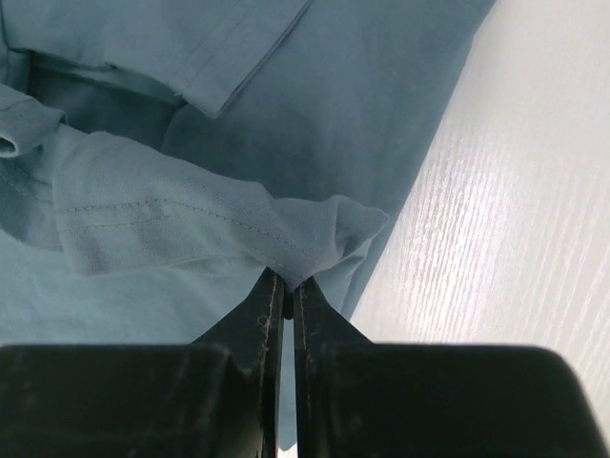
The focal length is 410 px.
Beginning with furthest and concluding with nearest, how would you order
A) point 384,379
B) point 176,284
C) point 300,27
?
1. point 176,284
2. point 300,27
3. point 384,379

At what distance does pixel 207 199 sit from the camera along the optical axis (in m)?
0.13

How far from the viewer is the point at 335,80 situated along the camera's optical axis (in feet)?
0.60

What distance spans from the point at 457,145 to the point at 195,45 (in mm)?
126

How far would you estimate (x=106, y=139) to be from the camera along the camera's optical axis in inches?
5.63

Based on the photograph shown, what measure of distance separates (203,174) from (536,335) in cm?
18.6

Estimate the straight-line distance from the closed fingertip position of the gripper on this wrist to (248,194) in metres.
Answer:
0.04

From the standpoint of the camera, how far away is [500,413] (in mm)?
31

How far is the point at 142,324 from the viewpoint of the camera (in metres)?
0.22

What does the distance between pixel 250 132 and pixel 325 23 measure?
58 mm

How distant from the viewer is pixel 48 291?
21.4 centimetres

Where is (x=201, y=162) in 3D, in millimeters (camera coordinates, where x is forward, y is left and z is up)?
(199, 50, 32)

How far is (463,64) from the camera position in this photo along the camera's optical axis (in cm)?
17.8

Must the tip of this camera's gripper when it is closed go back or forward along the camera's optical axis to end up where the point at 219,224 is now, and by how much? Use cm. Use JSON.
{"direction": "back", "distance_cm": 2.4}

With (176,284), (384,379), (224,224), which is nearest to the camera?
(384,379)

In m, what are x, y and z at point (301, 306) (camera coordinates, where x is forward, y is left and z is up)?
(0.103, 0.001, -0.019)

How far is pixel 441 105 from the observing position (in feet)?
0.60

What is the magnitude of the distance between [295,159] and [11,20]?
0.467ft

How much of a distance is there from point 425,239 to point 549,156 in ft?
0.22

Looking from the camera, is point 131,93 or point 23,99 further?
point 131,93

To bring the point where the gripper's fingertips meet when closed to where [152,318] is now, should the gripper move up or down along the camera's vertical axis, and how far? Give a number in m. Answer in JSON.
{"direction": "down", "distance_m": 0.030}

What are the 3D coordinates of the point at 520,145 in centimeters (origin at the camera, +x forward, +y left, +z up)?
(18.9, -9.9, 3.8)

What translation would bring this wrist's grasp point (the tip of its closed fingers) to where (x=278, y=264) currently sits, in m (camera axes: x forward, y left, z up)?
(-0.023, 0.002, 0.006)

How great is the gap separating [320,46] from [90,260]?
129 millimetres

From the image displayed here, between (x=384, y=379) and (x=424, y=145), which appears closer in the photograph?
(x=384, y=379)

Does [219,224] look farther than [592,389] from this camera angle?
No

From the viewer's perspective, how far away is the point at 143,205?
132 mm
